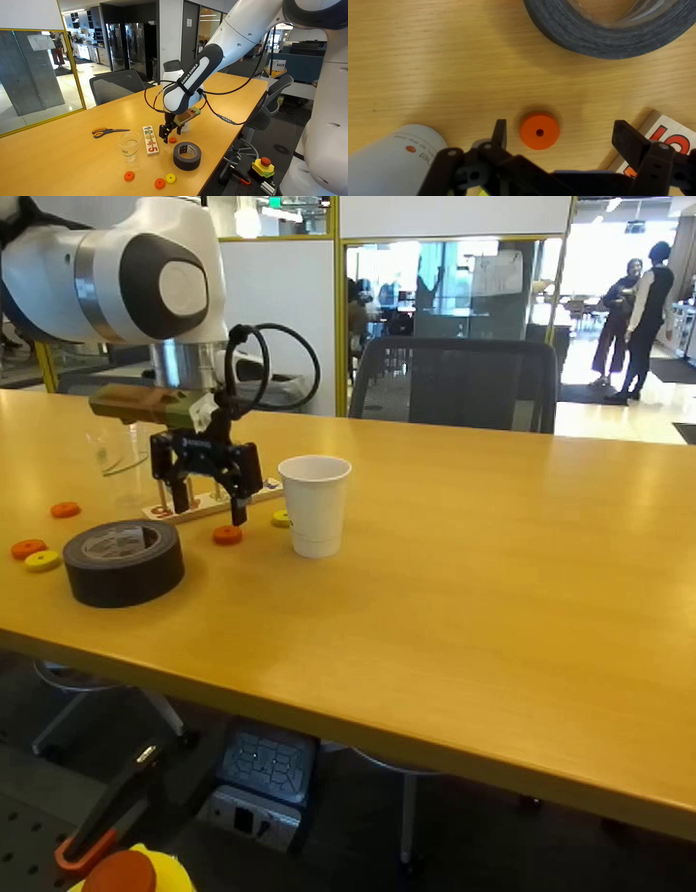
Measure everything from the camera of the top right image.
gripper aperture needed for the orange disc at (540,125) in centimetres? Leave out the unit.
3.8
